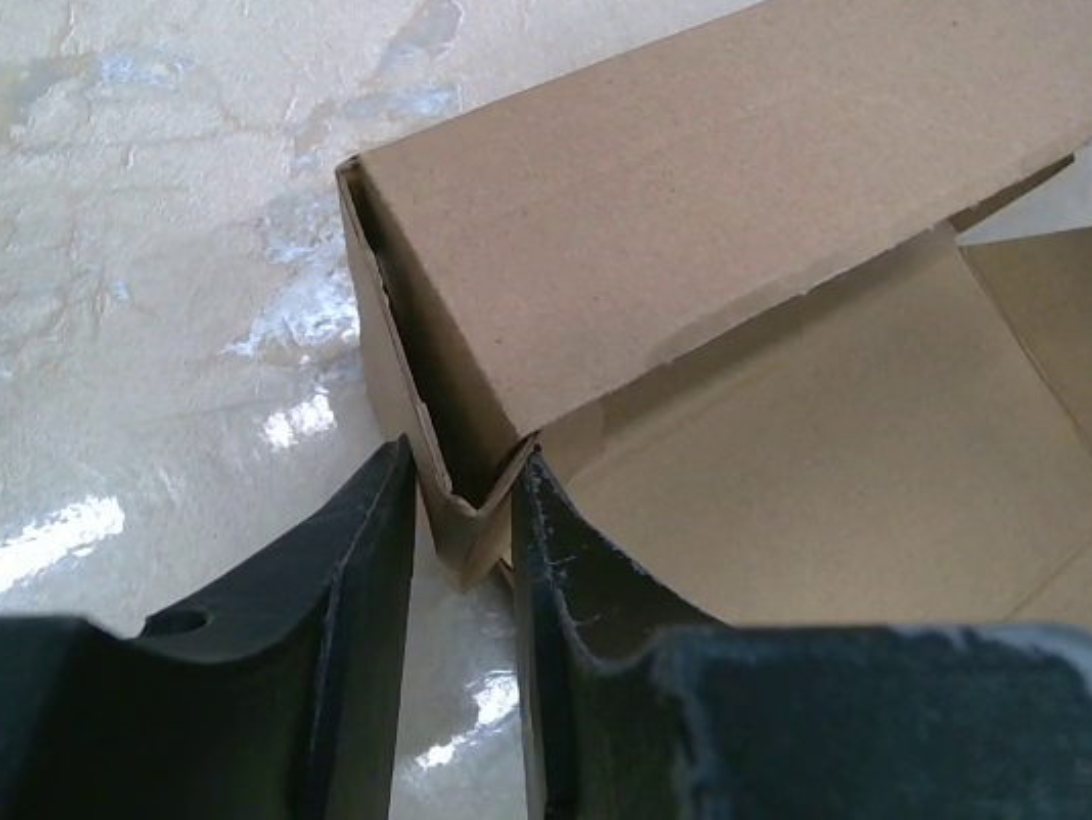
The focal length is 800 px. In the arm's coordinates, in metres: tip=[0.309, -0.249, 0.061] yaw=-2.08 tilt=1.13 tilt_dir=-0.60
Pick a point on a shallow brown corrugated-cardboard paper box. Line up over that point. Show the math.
Shallow brown corrugated-cardboard paper box: pixel (679, 268)
Going straight down, the gripper lands at: (463, 467)
Offset right in the image: about 0.018 m
Offset up in the image: about 0.019 m
Image right, in the arm's axes = (cos(yaw), sin(yaw)) = (cos(-2.08), sin(-2.08)) = (-0.487, -0.873)
Image up, in the arm's axes = (-sin(yaw), cos(yaw)) = (0.873, -0.487)
Move = offset right * image right + offset up * image up = 0.018 * (-0.487, -0.873) + 0.019 * (0.873, -0.487) = (0.008, -0.025) m
New position = tip + move = (0.309, -0.249) + (0.008, -0.025) = (0.317, -0.274) m
Distance to move = sqrt(0.008^2 + (-0.025)^2) = 0.026 m
Lined up already (within 0.02 m)? 0.026 >= 0.02, so no
